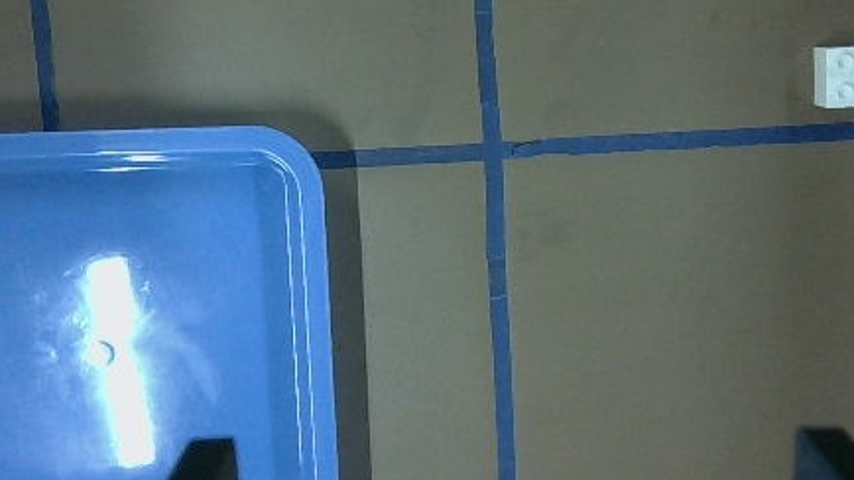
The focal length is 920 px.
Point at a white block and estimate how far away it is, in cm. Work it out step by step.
Location: (853, 73)
Edges: (850, 46), (853, 107)
Span in pixels = sqrt((853 - 850)^2 + (107 - 46)^2) = 61 px
True span ≈ 3.2 cm
Distance from the camera = focal length * true span / span in pixels = 920 * 3.2 / 61 = 48.3 cm
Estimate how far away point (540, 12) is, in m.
0.498
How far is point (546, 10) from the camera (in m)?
0.498
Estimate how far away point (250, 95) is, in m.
0.507
